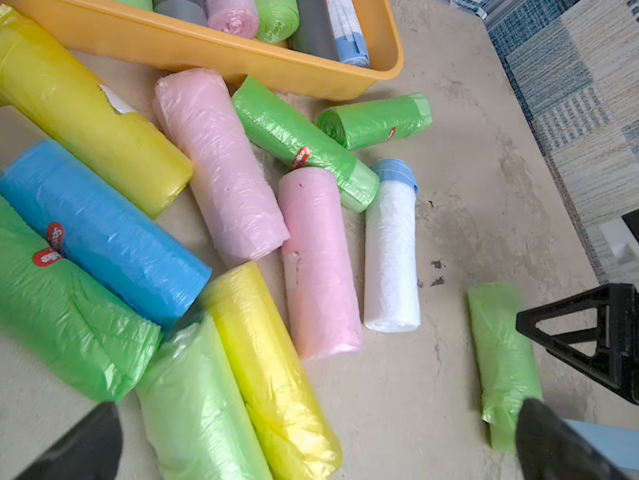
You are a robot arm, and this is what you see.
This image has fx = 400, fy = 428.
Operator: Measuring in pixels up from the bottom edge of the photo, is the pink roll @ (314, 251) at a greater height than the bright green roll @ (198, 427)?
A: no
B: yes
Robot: B
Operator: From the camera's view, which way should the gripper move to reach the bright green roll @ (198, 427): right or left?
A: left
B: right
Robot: A
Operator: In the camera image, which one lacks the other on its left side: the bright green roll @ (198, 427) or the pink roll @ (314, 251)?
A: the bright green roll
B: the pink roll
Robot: A
